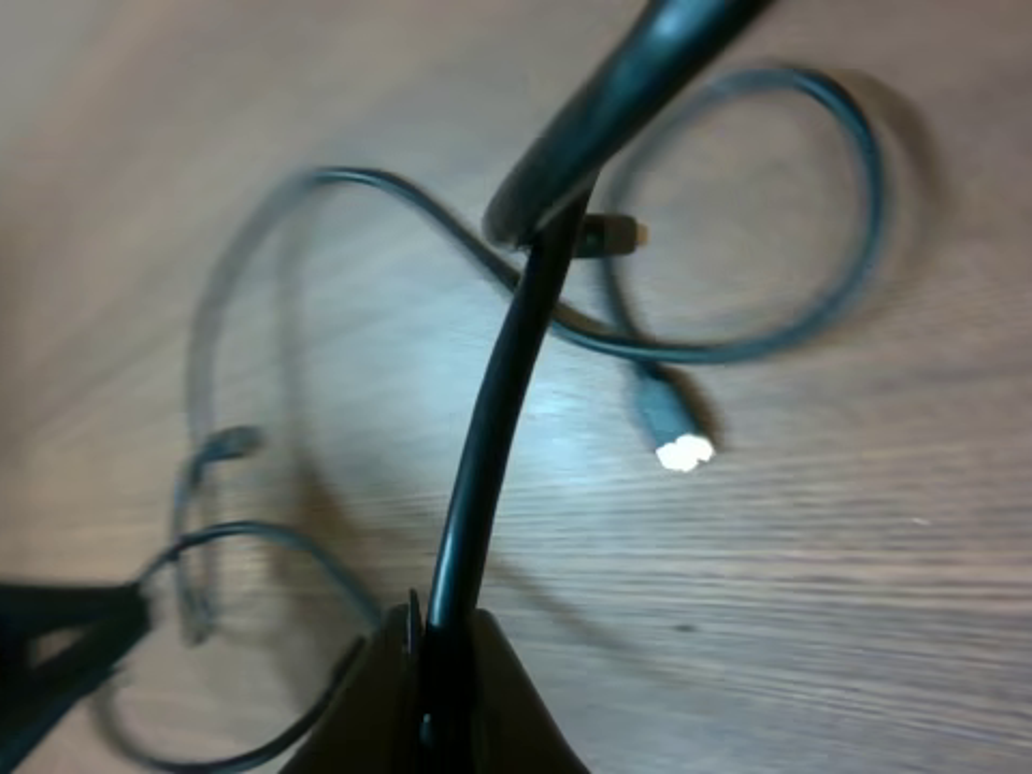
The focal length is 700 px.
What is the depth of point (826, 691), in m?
0.18
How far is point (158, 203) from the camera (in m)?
0.44
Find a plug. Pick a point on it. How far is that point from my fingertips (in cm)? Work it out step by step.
Where the fingertips would meet: at (441, 641), depth ≈ 9.5 cm
Plug: at (667, 416), depth ≈ 20.3 cm
Ahead = object depth − fingertip depth = 20.3 − 9.5 = 10.8 cm
Right of the fingertips ≈ 6.6 cm
Down from the fingertips ≈ -2.6 cm
Distance = √(ahead² + right² + down²) = √(10.8² + 6.6² + (-2.6)²) = 12.9 cm
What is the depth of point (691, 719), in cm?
20.5
